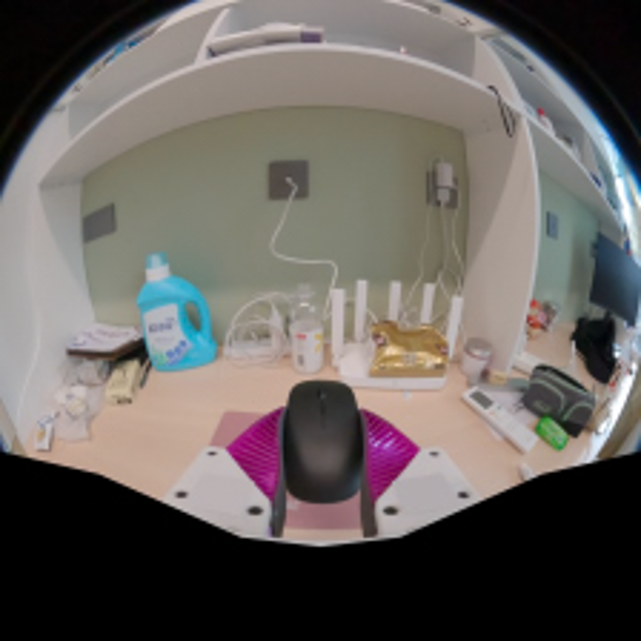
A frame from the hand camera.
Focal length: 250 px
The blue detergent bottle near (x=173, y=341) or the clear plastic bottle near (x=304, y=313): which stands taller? the blue detergent bottle
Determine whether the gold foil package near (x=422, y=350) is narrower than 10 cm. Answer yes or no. yes
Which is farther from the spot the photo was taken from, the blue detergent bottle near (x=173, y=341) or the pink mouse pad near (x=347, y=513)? the blue detergent bottle
